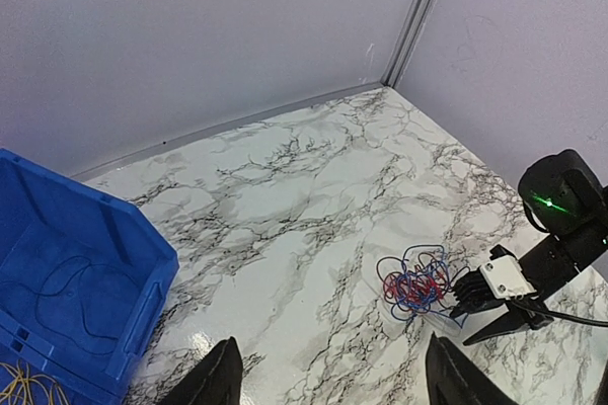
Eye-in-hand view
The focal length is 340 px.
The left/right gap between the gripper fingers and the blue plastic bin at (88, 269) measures eleven inches to the left.
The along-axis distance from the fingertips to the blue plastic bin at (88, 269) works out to seven inches.
